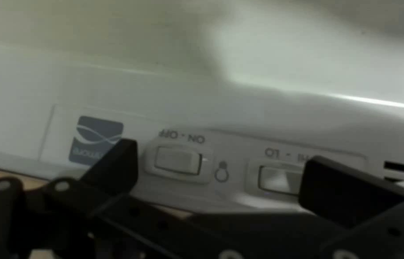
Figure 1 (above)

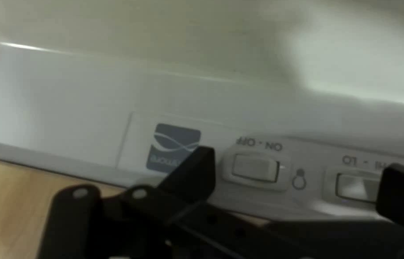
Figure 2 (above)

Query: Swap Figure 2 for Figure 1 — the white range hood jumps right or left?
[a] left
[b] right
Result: [a] left
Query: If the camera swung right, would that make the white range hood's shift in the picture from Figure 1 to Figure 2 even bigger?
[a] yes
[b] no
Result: [b] no
